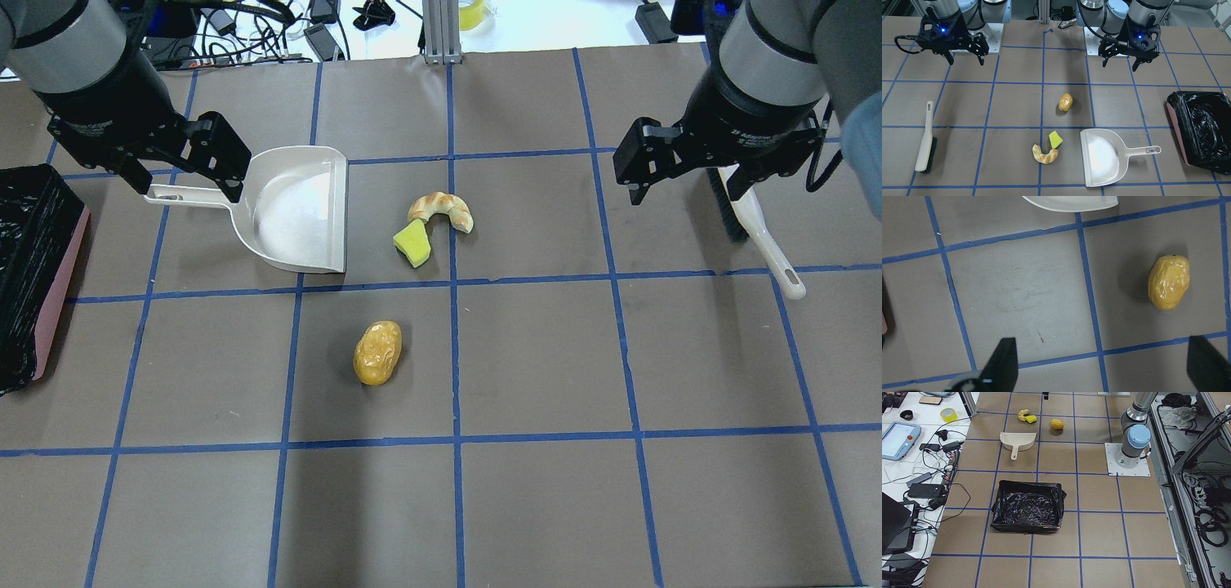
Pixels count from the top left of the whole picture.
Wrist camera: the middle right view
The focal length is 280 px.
- Find the true width of the golden-brown potato near (1169, 281). Give it in cm. Return JSON.
- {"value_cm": 6.5}
- From the camera, how far is the golden-brown potato near (1169, 281), in cm? Return JSON.
- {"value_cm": 44.2}
